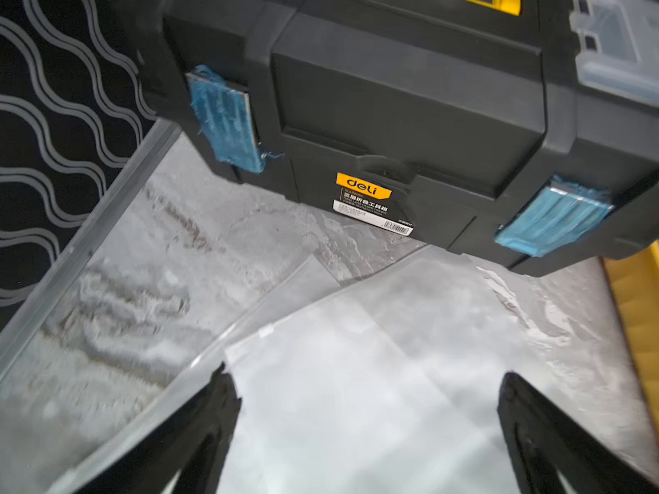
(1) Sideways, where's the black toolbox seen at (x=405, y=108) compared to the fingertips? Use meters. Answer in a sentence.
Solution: The arm's lateral step to align the jaws with the black toolbox seen at (x=405, y=108) is 0.023 metres to the right.
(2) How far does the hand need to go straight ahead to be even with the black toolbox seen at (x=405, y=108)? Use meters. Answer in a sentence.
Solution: The forward offset of the black toolbox seen at (x=405, y=108) from the gripper's fingertips along the approach axis is 0.116 metres.
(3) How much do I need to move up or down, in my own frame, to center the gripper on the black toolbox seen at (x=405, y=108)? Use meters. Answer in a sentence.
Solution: The end-effector-frame vertical offset from the gripper line to the black toolbox seen at (x=405, y=108) comes out to 0.076 metres up.
